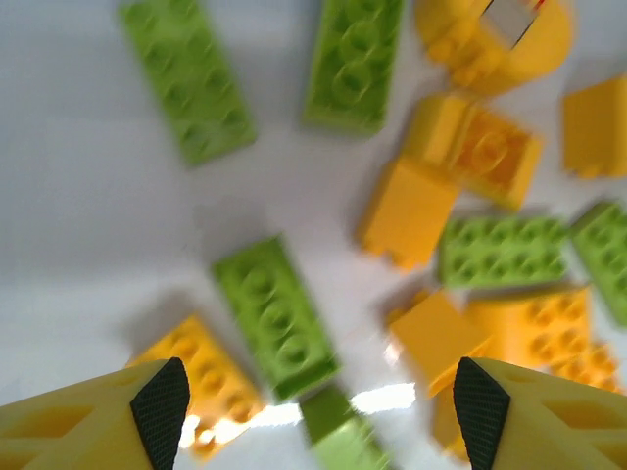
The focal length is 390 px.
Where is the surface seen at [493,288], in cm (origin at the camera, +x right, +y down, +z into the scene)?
(8.7, 2.6, 18.6)

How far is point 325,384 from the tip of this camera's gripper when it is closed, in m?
0.085

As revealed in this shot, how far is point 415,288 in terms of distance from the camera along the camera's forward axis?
0.589ft

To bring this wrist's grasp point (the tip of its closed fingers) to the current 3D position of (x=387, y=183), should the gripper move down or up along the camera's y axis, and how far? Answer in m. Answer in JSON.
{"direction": "up", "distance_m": 0.056}

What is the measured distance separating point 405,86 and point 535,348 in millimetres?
134

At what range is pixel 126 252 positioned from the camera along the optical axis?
0.503 feet

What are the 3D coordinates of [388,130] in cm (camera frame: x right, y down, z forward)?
(3.4, -4.7, 17.5)

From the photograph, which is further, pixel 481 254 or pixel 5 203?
pixel 481 254

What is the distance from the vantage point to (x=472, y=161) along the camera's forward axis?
0.164 metres

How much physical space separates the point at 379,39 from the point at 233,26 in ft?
0.199

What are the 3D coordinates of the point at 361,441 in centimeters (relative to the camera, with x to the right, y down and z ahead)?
(1.8, 7.8, 14.4)

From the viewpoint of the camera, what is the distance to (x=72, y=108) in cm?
14.8

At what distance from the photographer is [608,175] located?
0.179 m

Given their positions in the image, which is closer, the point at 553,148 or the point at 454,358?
the point at 454,358

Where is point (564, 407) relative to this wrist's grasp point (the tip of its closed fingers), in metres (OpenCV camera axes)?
(0.044, -0.003, -0.024)

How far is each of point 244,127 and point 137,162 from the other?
4.5 cm

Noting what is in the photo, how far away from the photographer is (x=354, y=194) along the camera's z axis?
17.3 centimetres

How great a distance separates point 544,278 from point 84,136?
21.1cm

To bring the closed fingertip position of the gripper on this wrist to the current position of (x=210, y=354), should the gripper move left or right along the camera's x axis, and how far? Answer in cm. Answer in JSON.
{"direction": "left", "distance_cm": 4.1}

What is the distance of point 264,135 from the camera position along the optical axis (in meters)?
0.163

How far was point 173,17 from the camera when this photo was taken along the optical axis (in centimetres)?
14.7

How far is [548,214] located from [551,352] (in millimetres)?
68

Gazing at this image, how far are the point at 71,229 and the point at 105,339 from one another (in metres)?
0.045

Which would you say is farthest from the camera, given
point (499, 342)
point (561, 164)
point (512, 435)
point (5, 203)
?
point (561, 164)

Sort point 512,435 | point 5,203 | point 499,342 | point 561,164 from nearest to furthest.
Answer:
point 512,435
point 5,203
point 499,342
point 561,164

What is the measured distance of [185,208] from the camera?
0.158 m
